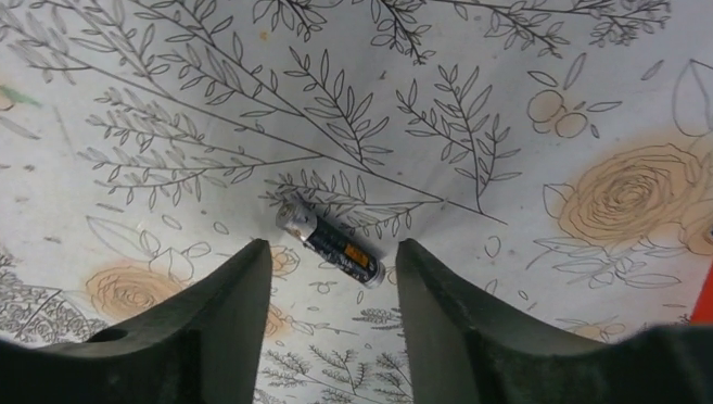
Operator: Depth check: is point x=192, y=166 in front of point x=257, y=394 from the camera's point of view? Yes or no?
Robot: yes
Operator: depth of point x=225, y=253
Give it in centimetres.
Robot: About 15.8 centimetres.
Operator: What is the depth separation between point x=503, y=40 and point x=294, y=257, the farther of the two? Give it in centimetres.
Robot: Approximately 5.1 centimetres.
